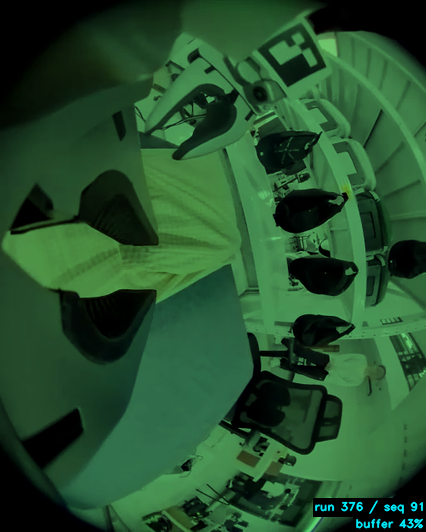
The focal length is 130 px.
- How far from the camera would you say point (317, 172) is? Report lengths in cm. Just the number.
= 62.2
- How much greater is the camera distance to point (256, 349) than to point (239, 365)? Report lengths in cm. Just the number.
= 51.7
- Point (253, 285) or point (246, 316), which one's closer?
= point (246, 316)
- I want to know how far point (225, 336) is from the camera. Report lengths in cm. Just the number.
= 24.5
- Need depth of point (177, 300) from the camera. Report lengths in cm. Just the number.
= 17.6
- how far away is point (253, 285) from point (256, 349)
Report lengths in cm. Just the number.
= 69.2
